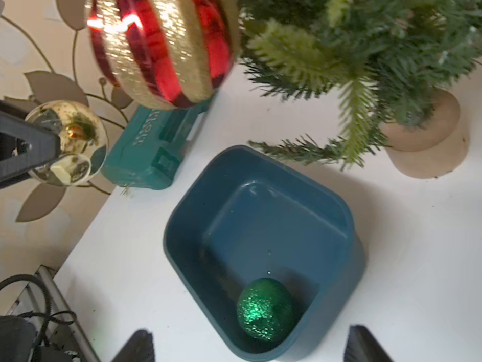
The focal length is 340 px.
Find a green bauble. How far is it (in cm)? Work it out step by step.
Location: (266, 310)
Edge pixels: (245, 332), (287, 290)
Apparent size = sqrt((287 - 245)^2 + (332 - 290)^2) = 59 px
True size ≈ 5.5 cm
Distance from the camera = focal length * true size / apparent size = 340 * 5.5 / 59 = 31.7 cm
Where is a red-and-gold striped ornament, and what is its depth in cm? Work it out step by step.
Location: (160, 9)
Edge pixels: (91, 40), (237, 8)
Apparent size = sqrt((237 - 91)^2 + (40 - 8)^2) = 149 px
True size ≈ 7.1 cm
Distance from the camera = focal length * true size / apparent size = 340 * 7.1 / 149 = 16.2 cm
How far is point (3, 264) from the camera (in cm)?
71.8
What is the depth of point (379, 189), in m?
0.376
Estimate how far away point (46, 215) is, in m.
0.759
